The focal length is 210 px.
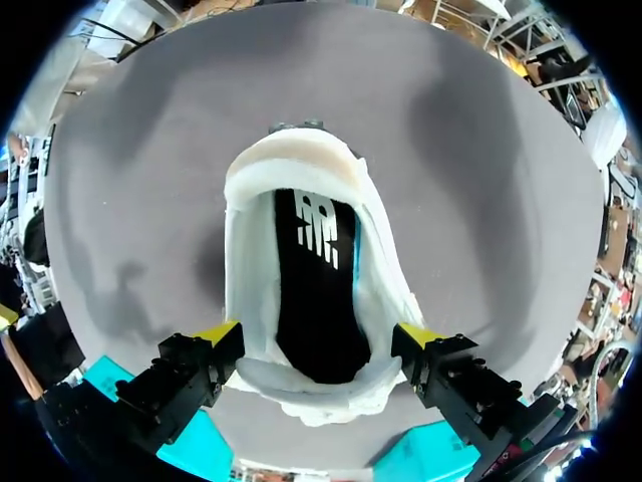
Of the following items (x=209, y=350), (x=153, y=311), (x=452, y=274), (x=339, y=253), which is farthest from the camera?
(x=153, y=311)

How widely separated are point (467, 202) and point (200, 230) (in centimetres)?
27.1

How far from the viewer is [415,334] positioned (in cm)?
8.2

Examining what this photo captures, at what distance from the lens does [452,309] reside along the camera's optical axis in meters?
0.204

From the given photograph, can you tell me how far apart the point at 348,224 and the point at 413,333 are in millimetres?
73

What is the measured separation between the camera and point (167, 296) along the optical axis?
21.1 centimetres

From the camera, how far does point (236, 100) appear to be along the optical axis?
0.156 metres

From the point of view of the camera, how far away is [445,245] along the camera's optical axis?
18.5 cm

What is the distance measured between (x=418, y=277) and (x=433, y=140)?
0.135 m

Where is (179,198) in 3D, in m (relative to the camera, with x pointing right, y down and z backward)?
(-0.145, -0.049, -0.181)

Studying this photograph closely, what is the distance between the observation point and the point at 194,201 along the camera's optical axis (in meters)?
0.181

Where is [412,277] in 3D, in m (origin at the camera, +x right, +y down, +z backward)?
(0.092, 0.032, -0.195)

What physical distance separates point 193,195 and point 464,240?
0.918ft

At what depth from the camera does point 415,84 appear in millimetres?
146

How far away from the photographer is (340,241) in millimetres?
137

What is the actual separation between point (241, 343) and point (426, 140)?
214 millimetres

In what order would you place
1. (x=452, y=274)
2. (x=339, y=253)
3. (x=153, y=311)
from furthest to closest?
(x=153, y=311) → (x=452, y=274) → (x=339, y=253)

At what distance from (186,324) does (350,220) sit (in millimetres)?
242

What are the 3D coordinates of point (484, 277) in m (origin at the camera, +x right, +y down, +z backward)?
(0.194, 0.038, -0.193)

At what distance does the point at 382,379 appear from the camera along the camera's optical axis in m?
0.094

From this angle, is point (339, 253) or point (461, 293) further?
point (461, 293)

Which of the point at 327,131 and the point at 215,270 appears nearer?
the point at 327,131

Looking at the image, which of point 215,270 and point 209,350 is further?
point 215,270
